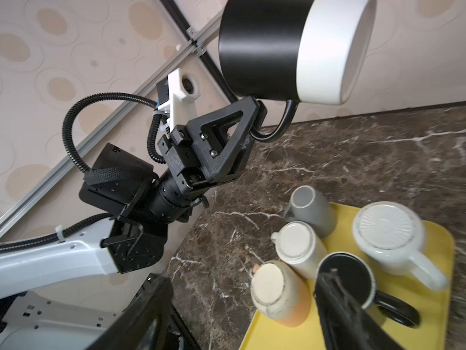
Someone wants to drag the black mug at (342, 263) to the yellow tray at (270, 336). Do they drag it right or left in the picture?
left
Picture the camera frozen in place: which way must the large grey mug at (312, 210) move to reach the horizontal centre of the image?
left
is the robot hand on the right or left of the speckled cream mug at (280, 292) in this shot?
left
